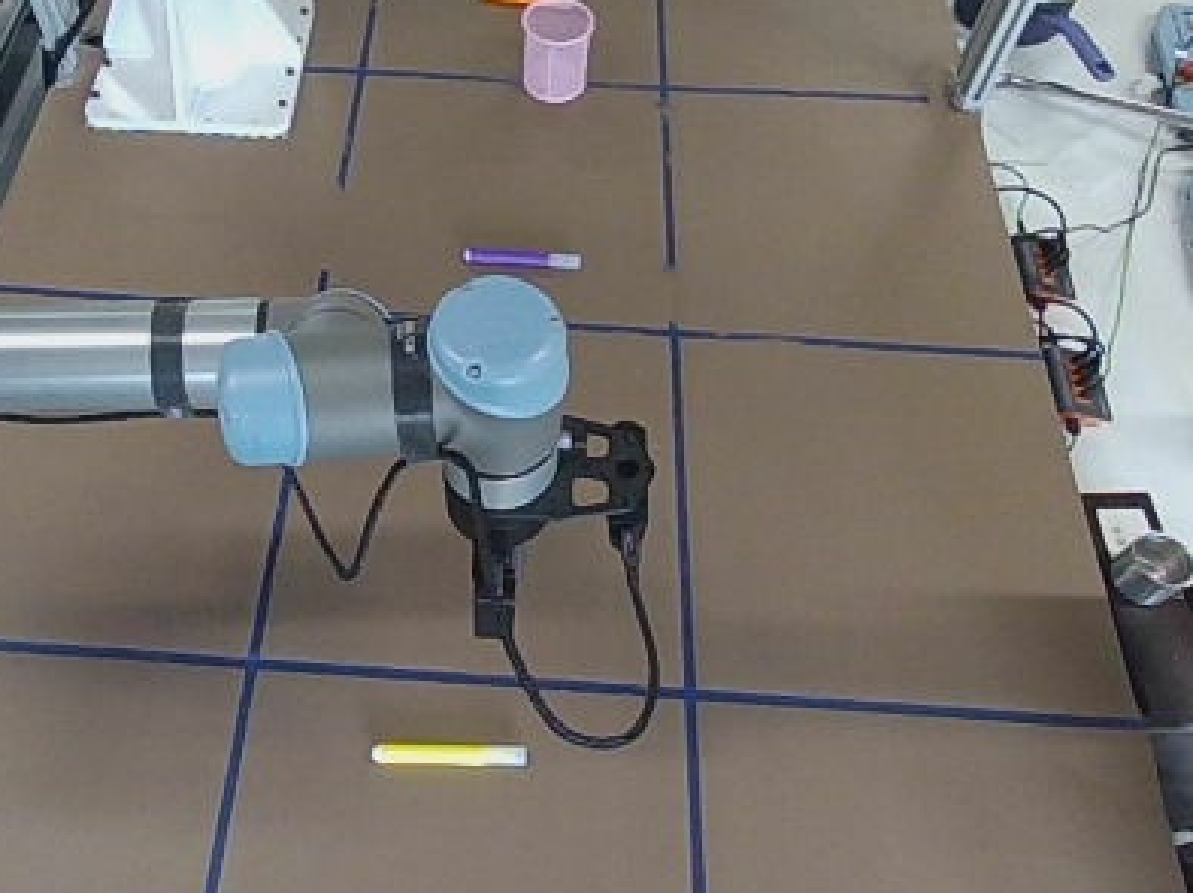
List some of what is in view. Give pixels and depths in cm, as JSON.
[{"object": "yellow highlighter pen", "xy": [473, 755], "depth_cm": 97.3}, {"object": "pink translucent pen holder", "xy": [555, 43], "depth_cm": 139.5}, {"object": "small steel cup", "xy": [1152, 570], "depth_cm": 109.0}, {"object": "blue saucepan with lid", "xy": [1049, 16], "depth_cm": 160.4}]
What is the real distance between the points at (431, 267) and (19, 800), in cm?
68.3
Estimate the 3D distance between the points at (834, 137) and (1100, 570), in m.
0.606
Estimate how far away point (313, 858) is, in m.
0.931
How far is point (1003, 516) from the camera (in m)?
1.113
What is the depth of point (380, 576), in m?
1.073
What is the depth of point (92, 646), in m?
1.034
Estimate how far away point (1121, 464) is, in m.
1.265
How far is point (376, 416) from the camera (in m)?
0.608
